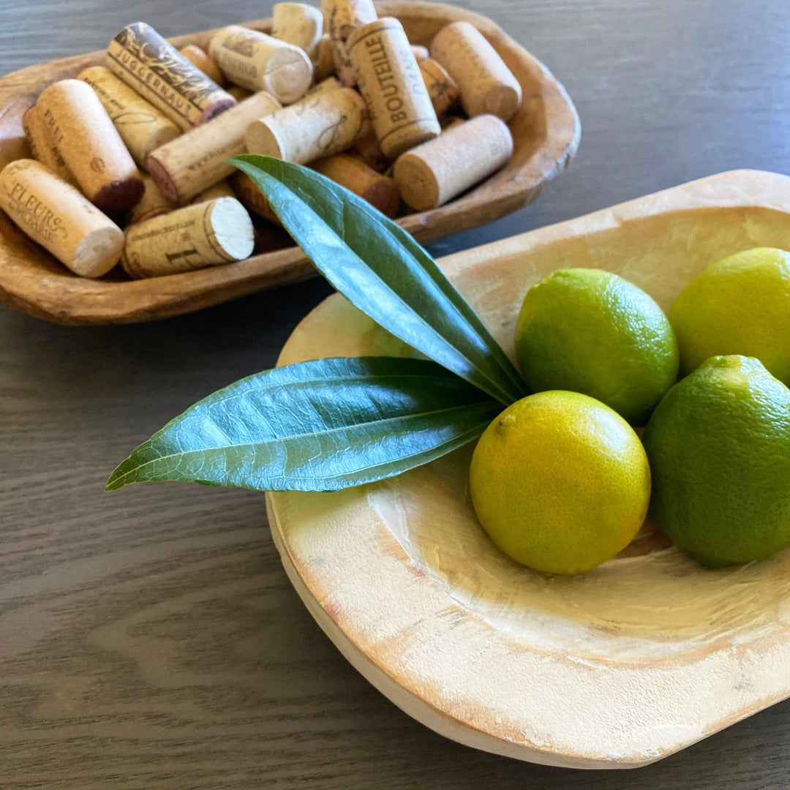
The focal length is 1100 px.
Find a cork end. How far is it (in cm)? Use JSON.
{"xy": [230, 229], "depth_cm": 36.1}
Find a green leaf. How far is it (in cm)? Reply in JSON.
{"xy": [315, 426], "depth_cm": 28.6}
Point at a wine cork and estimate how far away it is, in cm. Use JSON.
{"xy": [393, 86], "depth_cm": 41.3}
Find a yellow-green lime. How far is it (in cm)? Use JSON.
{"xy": [559, 483], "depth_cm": 28.0}
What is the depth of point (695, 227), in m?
0.350
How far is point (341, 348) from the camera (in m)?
0.313
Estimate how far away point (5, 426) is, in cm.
36.1
